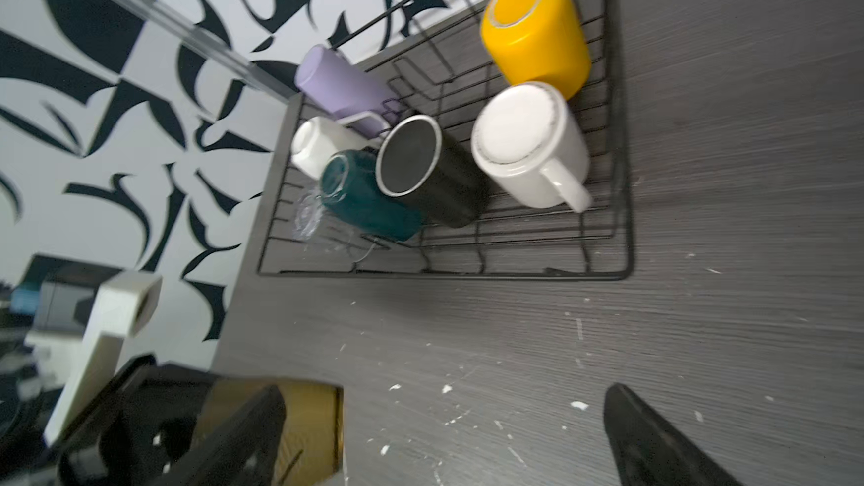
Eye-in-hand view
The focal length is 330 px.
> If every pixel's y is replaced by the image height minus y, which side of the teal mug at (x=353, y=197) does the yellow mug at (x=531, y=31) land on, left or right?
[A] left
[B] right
[B]
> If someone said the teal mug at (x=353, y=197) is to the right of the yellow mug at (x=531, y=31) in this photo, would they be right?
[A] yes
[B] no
[B]
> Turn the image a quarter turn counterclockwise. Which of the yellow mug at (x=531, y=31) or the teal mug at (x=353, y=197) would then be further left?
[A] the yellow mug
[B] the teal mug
[A]
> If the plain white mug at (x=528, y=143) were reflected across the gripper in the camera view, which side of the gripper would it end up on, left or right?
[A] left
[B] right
[A]
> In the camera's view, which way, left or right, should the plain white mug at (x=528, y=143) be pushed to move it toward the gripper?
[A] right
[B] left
[B]
